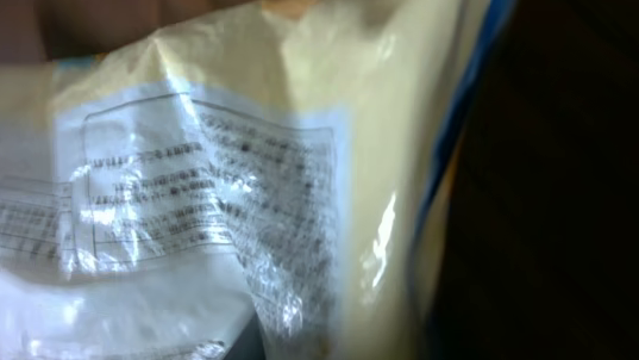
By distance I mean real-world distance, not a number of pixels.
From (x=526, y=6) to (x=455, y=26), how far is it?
13mm

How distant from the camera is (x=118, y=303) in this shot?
0.361 ft

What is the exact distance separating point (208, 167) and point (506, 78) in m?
0.072

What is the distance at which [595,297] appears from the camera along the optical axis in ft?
0.234

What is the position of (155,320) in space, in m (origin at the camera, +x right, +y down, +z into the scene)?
(-0.044, 0.038, 0.106)

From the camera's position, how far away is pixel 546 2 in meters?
0.064

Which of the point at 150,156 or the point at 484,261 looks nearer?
the point at 484,261

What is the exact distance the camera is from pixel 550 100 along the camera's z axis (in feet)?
0.222

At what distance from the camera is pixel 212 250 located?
10.4 centimetres

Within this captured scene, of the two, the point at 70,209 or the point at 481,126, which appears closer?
the point at 481,126

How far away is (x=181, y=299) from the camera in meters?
0.104

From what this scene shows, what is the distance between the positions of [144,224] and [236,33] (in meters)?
0.057

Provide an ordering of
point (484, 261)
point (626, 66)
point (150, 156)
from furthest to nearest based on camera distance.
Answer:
point (150, 156)
point (484, 261)
point (626, 66)

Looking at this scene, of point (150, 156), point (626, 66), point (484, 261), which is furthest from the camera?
point (150, 156)

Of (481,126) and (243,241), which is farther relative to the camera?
(243,241)

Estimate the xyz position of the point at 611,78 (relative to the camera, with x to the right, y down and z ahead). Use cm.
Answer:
(4.9, -1.7, 6.2)

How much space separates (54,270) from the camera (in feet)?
0.391

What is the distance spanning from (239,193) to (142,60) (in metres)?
0.050

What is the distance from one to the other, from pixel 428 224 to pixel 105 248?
0.301 ft

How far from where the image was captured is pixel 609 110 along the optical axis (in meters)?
0.063

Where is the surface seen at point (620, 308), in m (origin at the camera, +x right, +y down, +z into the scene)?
(0.056, 0.024, 0.069)

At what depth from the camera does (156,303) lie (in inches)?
4.18

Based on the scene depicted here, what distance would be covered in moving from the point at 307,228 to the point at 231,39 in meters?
0.050
